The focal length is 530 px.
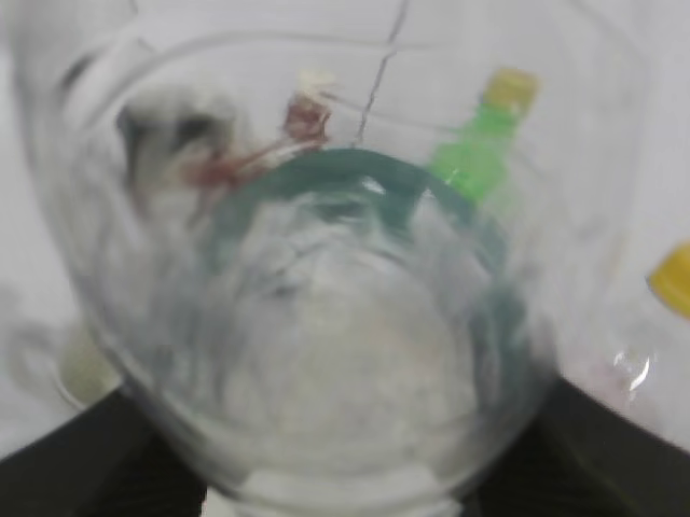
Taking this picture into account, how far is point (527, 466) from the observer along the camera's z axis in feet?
0.233

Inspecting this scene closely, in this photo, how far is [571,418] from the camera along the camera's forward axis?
2.98 inches

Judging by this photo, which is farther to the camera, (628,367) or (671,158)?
(671,158)

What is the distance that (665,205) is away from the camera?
32.1 centimetres

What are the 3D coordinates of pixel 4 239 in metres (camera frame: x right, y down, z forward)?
(-0.162, 0.000, 0.253)

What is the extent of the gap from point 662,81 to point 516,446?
325 millimetres

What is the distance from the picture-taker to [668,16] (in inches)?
12.76

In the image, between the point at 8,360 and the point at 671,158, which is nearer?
the point at 8,360

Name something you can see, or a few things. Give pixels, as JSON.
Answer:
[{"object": "bottle", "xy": [345, 324]}]

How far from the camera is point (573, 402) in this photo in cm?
7.9

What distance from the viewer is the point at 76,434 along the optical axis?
0.073 meters

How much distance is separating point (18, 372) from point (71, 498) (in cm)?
22.3

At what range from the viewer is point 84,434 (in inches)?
2.87

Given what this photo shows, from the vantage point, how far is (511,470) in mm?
78

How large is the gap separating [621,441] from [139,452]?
63 millimetres

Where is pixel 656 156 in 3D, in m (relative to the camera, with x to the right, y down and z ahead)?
(0.188, -0.050, 0.324)

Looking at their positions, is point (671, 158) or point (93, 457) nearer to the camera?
point (93, 457)
